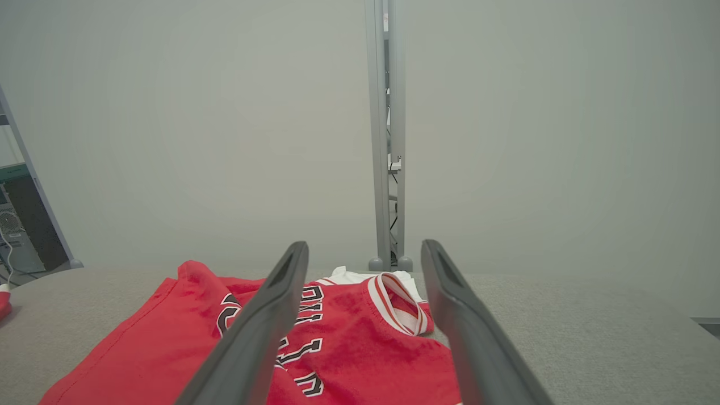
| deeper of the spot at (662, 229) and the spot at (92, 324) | the spot at (662, 229) |
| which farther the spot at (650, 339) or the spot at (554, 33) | the spot at (554, 33) |
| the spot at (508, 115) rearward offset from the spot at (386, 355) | 14 inches |
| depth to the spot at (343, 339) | 9 inches |
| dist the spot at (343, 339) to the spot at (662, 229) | 30 inches |
